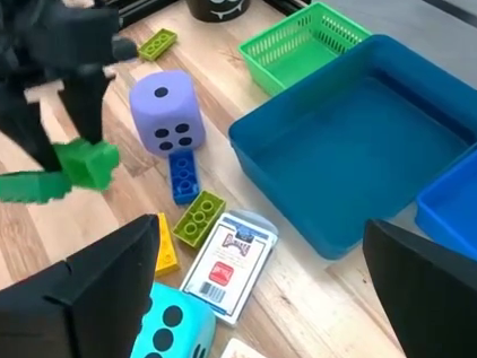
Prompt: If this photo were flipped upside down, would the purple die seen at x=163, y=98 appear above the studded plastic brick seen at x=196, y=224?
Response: no

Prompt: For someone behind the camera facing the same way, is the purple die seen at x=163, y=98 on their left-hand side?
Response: yes

